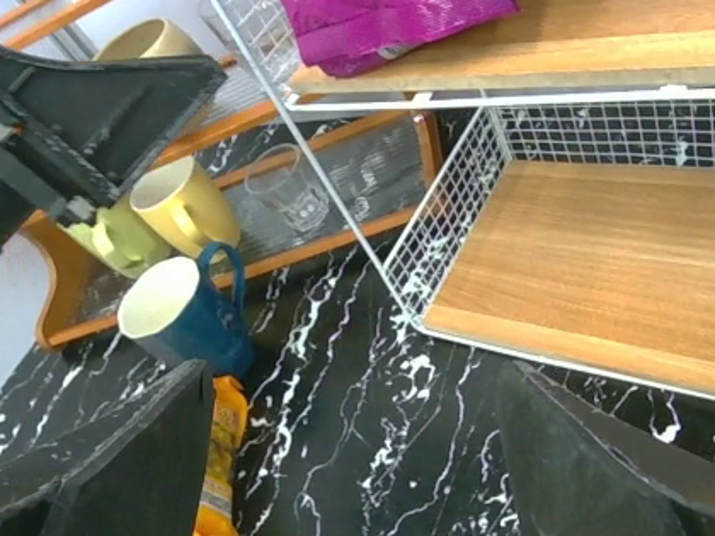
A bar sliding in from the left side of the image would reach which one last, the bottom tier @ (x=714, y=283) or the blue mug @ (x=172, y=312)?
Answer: The bottom tier.
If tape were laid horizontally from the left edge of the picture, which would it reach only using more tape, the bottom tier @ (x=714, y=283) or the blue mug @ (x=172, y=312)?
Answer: The bottom tier.
